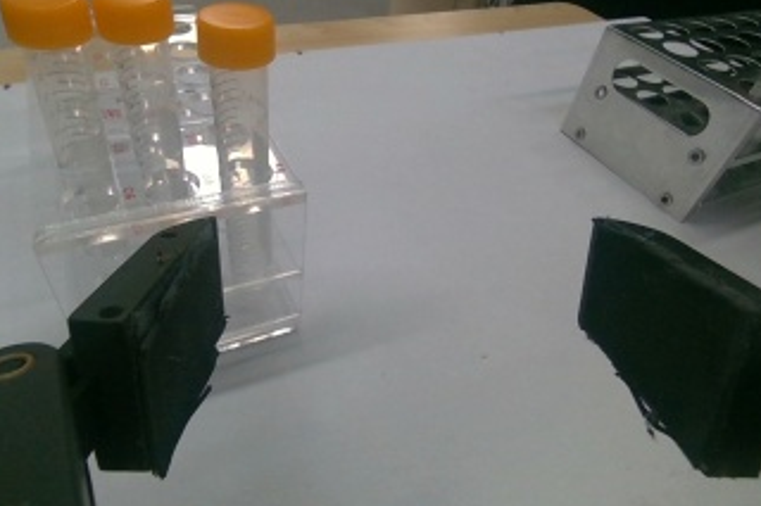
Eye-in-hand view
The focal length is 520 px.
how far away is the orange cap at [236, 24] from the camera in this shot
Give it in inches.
About 5.2in
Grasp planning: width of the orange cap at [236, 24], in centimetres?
About 2.0cm
